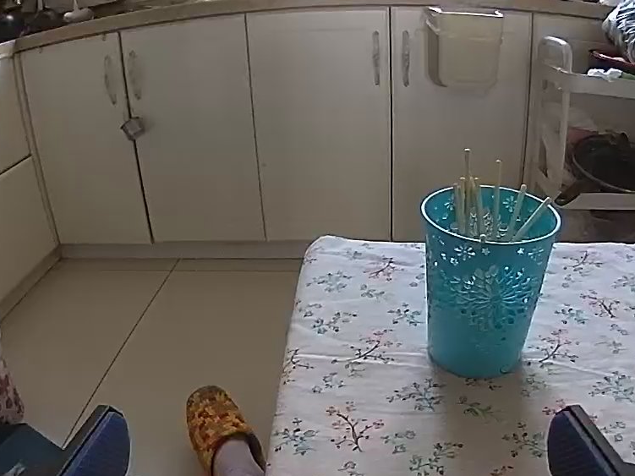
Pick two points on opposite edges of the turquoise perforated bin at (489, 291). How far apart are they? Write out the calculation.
Real size ≈ 10.7 cm
Opposite edges: (426, 276), (538, 298)
Apparent size = √((538 - 426)² + (298 - 276)²) = 114 px
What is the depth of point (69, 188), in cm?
150.2
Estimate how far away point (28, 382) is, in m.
1.12
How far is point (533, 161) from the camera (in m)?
1.30
